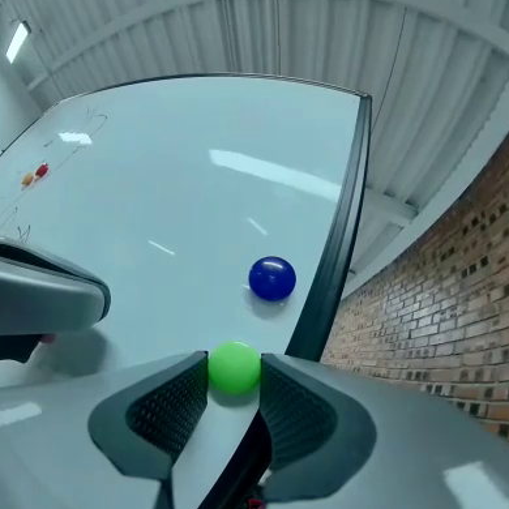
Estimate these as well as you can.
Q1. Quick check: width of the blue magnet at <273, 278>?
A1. roughly 29 mm

